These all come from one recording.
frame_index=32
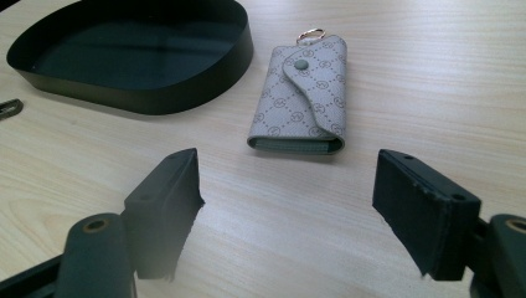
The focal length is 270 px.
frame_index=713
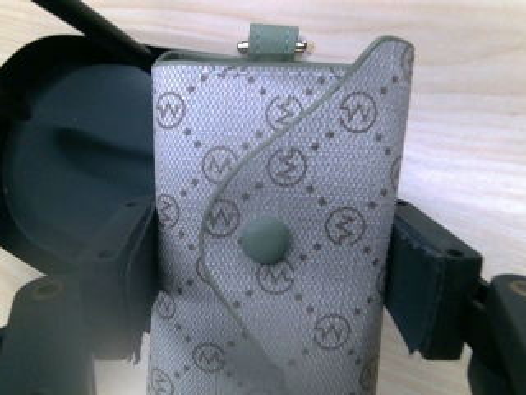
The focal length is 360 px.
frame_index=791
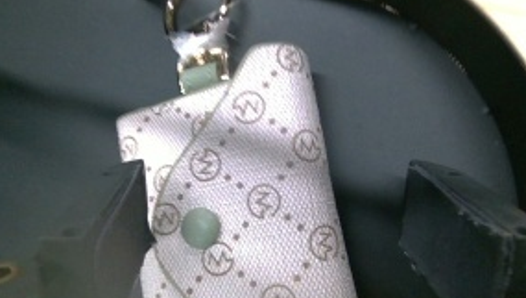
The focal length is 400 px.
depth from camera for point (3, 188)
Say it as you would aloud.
sixteen centimetres
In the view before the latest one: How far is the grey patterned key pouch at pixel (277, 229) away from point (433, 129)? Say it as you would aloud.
fourteen centimetres
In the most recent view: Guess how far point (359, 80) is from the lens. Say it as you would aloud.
twelve centimetres
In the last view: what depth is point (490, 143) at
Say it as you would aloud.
eleven centimetres
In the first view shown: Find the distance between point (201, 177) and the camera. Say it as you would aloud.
nineteen centimetres
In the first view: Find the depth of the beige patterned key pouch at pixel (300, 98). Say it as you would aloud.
nineteen centimetres
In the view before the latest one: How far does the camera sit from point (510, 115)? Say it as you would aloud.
seventeen centimetres
